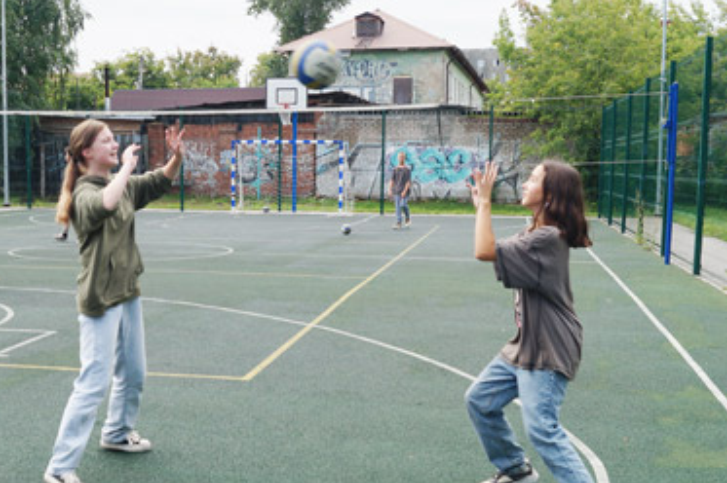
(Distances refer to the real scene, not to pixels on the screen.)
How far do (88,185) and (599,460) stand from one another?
320cm

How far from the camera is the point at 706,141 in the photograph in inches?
534

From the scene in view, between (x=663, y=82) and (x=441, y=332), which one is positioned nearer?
(x=441, y=332)

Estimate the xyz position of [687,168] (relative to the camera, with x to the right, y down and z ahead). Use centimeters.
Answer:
(500, -112, 1548)

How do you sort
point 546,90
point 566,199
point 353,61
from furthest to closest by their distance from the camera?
1. point 353,61
2. point 546,90
3. point 566,199

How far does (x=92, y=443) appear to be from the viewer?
5556 millimetres

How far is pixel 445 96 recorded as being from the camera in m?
53.2

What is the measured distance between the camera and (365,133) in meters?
33.7

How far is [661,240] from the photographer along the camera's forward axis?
57.1 feet

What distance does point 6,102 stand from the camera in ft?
110

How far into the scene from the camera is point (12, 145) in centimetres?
3284

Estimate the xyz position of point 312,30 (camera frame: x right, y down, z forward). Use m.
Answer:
(-3.58, -14.66, 66.78)

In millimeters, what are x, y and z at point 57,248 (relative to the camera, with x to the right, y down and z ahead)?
(-5670, 118, 17227)

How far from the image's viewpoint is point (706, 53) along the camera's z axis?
13471 millimetres

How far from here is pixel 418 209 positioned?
3212 centimetres

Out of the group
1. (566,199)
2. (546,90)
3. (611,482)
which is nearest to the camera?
(566,199)

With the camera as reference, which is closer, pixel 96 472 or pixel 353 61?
pixel 96 472

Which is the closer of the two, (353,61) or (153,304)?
(153,304)

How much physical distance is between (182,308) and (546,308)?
22.7 feet

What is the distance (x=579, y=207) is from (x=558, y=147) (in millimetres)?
28060

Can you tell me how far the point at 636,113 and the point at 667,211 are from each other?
19.9 ft

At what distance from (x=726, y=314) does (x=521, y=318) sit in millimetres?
7138

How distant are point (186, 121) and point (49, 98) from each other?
293 inches
